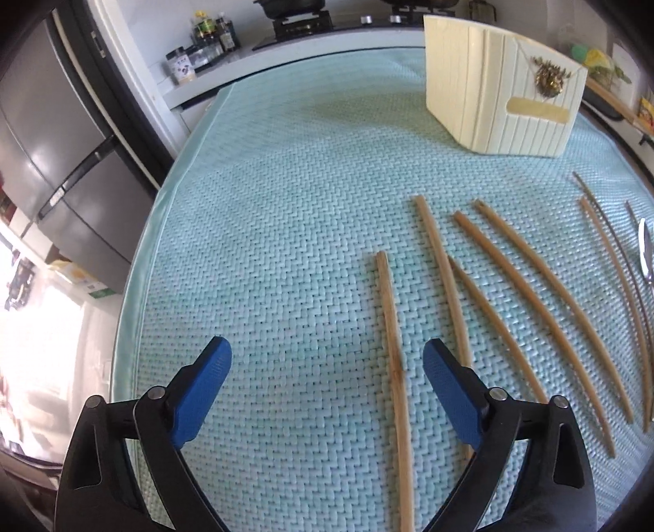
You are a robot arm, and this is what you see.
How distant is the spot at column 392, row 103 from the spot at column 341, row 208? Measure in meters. 0.193 m
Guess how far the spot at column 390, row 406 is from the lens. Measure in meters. 0.108 m
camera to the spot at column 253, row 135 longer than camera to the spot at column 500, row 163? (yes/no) yes
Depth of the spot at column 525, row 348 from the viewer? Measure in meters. 0.103 m
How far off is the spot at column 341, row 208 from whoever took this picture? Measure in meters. 0.177 m
